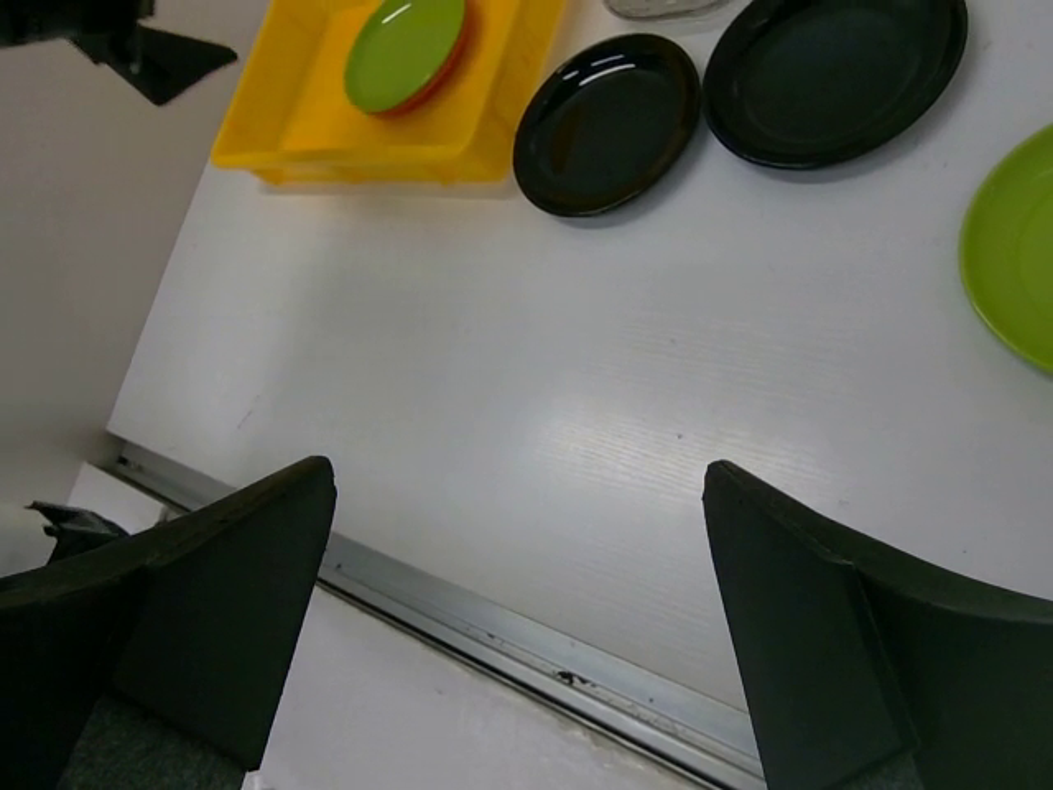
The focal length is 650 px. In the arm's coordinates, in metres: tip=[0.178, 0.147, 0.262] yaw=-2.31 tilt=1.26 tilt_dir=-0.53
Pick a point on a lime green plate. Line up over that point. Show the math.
Lime green plate: at (1007, 234)
Where the gripper would land: (776, 552)
Gap right in the picture ≈ 0.134 m
Gap up in the picture ≈ 0.154 m
Picture right, in the arm's axes = (cos(yaw), sin(yaw)) = (cos(-2.31), sin(-2.31)) = (-0.674, -0.739)
Picture up, in the arm's axes = (-sin(yaw), cos(yaw)) = (0.739, -0.674)
Move = gap right × picture right + gap up × picture up = 0.134 × (-0.674, -0.739) + 0.154 × (0.739, -0.674) = (0.023, -0.203) m
Target = tip + move = (0.178, 0.147) + (0.023, -0.203) = (0.201, -0.056) m
Length of the move = √(0.023² + (-0.203)²) = 0.204 m
Lined up before the move (within 0.02 m)? 0.204 ≥ 0.02, so no
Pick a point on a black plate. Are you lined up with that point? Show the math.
Black plate: at (612, 119)
Where the gripper would land: (776, 552)
Gap right in the picture ≈ -0.081 m
Gap up in the picture ≈ 0.317 m
Picture right, in the arm's axes = (cos(yaw), sin(yaw)) = (cos(-2.31), sin(-2.31)) = (-0.674, -0.739)
Picture up, in the arm's axes = (-sin(yaw), cos(yaw)) = (0.739, -0.674)
Move = gap right × picture right + gap up × picture up = -0.081 × (-0.674, -0.739) + 0.317 × (0.739, -0.674) = (0.289, -0.154) m
Target = tip + move = (0.178, 0.147) + (0.289, -0.154) = (0.467, -0.007) m
Length of the move = √(0.289² + (-0.154)²) = 0.327 m
Lined up (within 0.02 m)? 0.327 ≥ 0.02, so no
